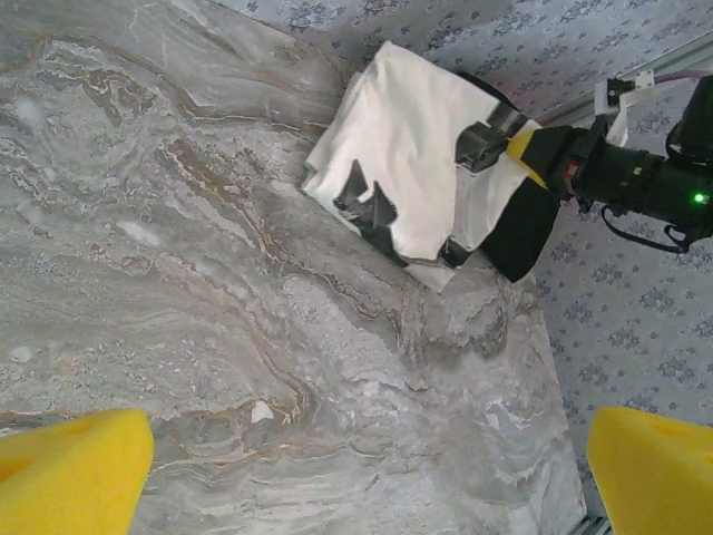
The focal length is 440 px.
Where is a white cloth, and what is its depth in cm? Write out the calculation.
Location: (404, 112)
Edge pixels: (342, 103), (497, 218)
Size in pixels = √((497 − 342)² + (218 − 103)²) = 193 px
True size ≈ 21.7 cm
Depth = focal length × true size / size in pixels = 440 × 21.7 / 193 = 49.5 cm
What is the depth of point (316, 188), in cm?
45.7
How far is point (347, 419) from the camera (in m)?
0.435
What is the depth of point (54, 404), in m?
0.281
